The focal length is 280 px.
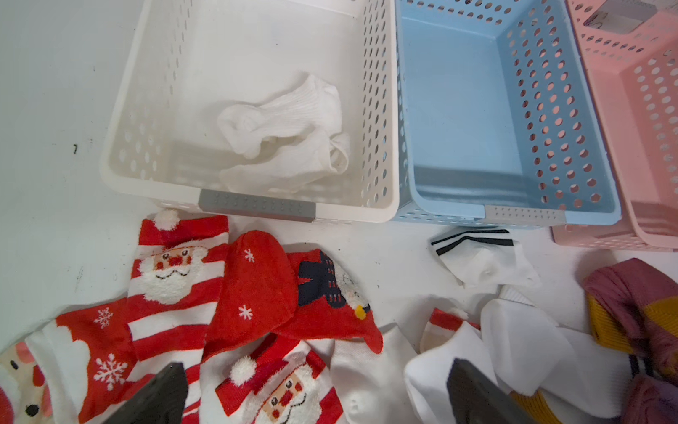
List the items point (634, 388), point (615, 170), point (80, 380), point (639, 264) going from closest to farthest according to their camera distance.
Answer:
point (80, 380)
point (615, 170)
point (634, 388)
point (639, 264)

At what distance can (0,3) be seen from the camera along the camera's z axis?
258 millimetres

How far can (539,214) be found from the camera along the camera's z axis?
0.823 feet

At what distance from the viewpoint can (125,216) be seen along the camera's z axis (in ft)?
0.786

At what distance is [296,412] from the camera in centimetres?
22.2

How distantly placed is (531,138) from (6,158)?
54.1cm

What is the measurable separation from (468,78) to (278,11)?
0.256 metres

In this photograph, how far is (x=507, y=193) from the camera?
35.6 centimetres

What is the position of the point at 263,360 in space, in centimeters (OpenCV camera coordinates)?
(-6.3, 11.4, 22.7)

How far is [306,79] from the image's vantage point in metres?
0.325

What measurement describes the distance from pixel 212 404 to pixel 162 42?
0.290 m

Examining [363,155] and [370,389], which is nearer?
[370,389]

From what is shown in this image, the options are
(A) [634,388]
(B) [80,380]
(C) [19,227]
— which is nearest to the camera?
(B) [80,380]

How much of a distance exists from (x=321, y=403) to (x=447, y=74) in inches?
15.07

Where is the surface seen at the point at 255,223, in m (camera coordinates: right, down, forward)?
(-0.082, 0.010, 0.268)

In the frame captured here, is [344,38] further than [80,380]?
Yes

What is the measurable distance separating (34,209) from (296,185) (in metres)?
0.223

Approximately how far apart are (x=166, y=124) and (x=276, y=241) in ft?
0.480

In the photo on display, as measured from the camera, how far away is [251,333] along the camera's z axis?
0.220m

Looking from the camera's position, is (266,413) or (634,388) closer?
(266,413)

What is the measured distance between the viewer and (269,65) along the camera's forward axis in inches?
12.48

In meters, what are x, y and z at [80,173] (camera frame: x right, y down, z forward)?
(-0.233, -0.033, 0.238)

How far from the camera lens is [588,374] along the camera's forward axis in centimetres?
31.6
